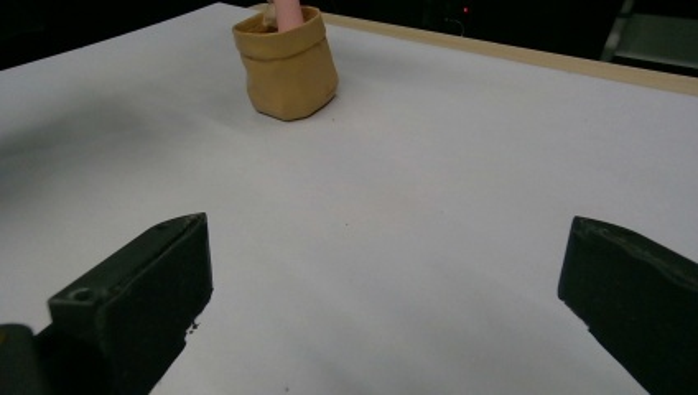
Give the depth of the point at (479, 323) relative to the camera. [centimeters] 17.2 centimeters
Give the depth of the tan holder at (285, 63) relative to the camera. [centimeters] 28.6 centimeters
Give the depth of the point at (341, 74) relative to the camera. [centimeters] 38.6 centimeters
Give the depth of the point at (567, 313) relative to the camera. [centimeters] 17.1 centimeters
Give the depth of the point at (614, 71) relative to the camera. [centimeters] 37.5 centimeters
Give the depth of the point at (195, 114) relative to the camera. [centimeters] 34.7 centimeters
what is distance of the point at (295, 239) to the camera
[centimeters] 22.0 centimeters
